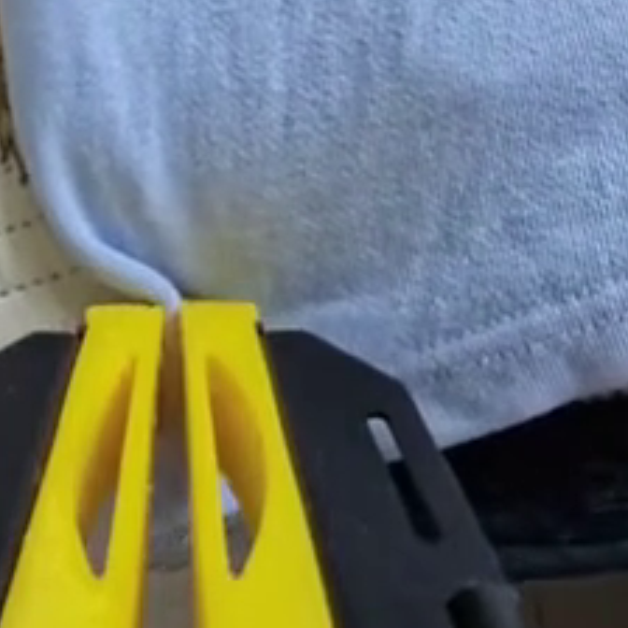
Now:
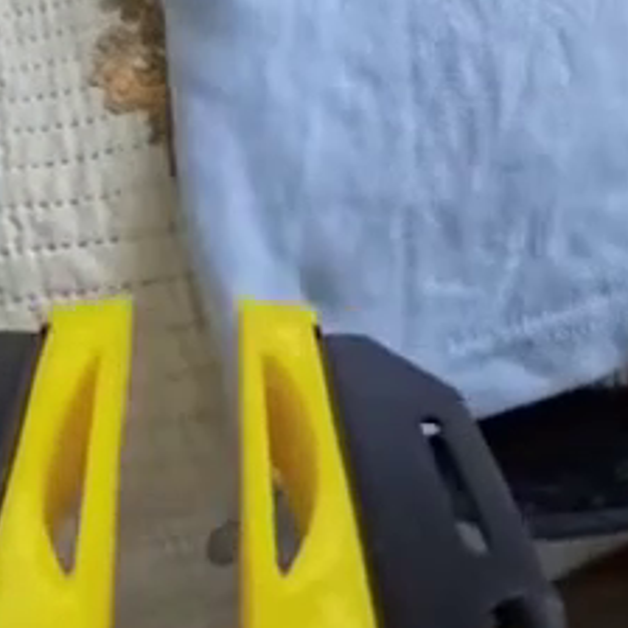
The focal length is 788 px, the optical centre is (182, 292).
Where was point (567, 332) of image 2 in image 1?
[500, 357]
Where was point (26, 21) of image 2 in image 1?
out of view
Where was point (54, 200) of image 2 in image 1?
out of view
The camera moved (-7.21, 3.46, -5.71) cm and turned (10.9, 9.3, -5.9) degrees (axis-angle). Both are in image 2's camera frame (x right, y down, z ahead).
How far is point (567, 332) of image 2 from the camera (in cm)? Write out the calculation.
Same point in image 1: (500, 357)
Lens distortion: too large to triangulate
Depth by eye ~ 20.9 cm
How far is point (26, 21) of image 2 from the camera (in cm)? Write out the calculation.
Same point in image 1: out of view, so can't triangulate
Depth by eye ~ 27.9 cm
